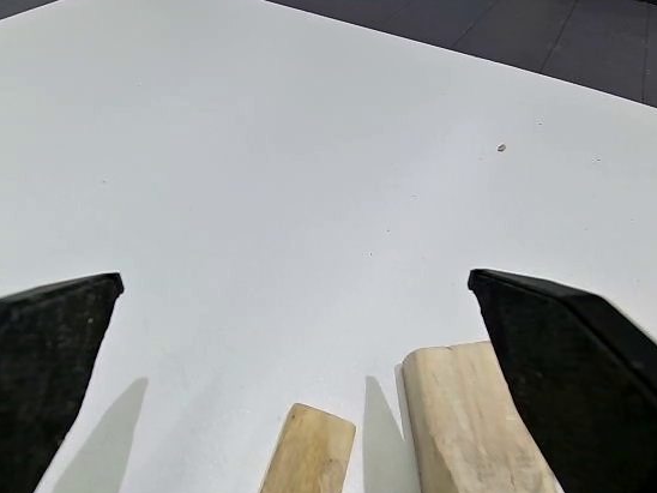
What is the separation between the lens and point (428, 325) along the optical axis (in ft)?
0.56

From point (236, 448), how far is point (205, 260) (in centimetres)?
9.4

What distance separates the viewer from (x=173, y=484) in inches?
4.69

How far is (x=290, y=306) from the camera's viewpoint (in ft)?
0.56

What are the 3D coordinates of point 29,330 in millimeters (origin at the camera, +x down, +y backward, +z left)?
(15, -63, 54)

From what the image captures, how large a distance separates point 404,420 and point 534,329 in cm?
8.6

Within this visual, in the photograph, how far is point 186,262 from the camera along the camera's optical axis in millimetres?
186

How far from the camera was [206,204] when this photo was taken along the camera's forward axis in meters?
0.22

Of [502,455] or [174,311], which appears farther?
[174,311]

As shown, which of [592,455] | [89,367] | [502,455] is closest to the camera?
[592,455]

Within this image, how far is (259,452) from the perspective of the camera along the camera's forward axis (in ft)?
0.42

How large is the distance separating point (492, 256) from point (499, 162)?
9.3 cm

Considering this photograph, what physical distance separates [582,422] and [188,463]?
122 millimetres

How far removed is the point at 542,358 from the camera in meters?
0.07

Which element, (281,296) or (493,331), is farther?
(281,296)

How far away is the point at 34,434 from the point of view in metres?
0.06

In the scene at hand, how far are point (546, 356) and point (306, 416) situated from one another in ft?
0.30

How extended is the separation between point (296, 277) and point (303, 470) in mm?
89

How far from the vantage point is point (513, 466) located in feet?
0.39

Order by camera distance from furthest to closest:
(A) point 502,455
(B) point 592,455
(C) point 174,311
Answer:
(C) point 174,311
(A) point 502,455
(B) point 592,455

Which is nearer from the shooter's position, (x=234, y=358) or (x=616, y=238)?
(x=234, y=358)

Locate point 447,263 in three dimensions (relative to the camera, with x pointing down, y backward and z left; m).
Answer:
(0.009, -0.197, -0.064)

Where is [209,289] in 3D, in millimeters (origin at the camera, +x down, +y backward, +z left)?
(21, -175, 59)
